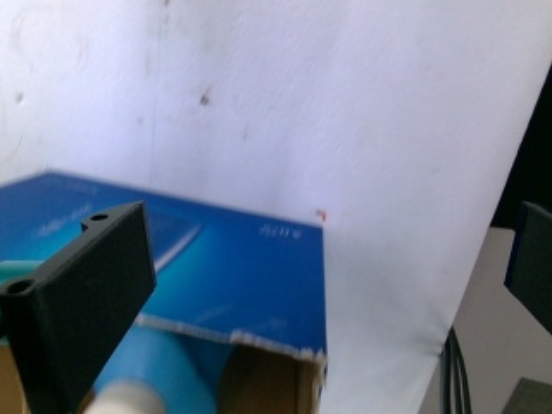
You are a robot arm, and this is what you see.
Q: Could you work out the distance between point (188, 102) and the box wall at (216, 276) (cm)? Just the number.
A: 15.6
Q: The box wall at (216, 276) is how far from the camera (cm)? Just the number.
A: 22.3
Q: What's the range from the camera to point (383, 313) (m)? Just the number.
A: 0.352
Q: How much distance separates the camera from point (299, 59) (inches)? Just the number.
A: 11.4
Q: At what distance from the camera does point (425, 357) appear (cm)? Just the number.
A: 36.5
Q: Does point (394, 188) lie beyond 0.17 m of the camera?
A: Yes.
